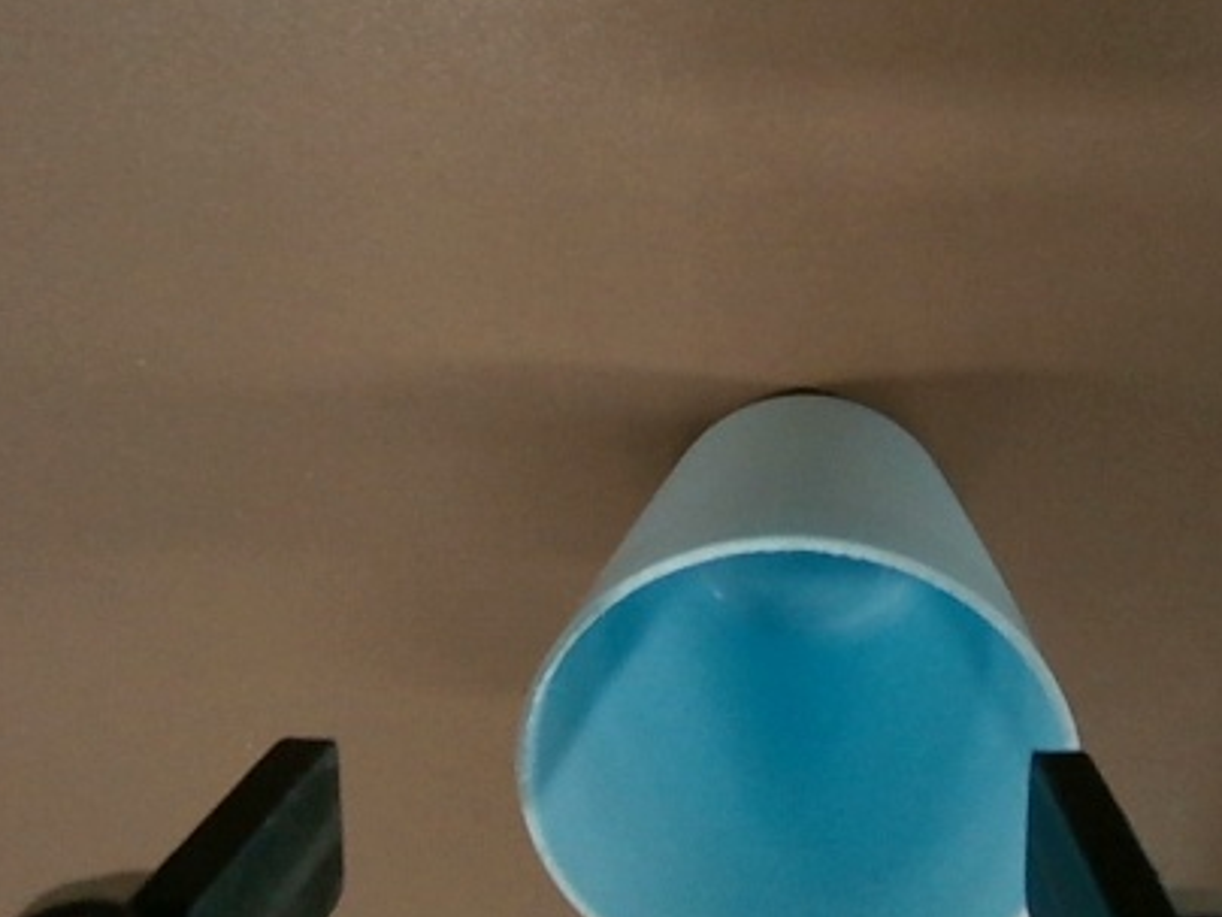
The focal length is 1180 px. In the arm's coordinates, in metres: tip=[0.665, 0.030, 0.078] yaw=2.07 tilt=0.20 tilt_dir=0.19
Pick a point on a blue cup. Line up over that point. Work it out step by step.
Blue cup: at (793, 709)
Going straight down, the gripper lands at: (731, 562)
Offset right in the image ≈ 0.013 m
Offset up in the image ≈ -0.020 m
Image right, in the arm's axes = (cos(yaw), sin(yaw)) = (cos(2.07), sin(2.07)) = (-0.479, 0.878)
Image up, in the arm's axes = (-sin(yaw), cos(yaw)) = (-0.878, -0.479)
Move = offset right × image right + offset up × image up = 0.013 × (-0.479, 0.878) + (-0.020) × (-0.878, -0.479) = (0.011, 0.021) m
Target = tip + move = (0.665, 0.030) + (0.011, 0.021) = (0.676, 0.051) m
Length of the move = √(0.011² + 0.021²) = 0.024 m
Lined up to begin with (within 0.02 m)? 0.024 ≥ 0.02, so no
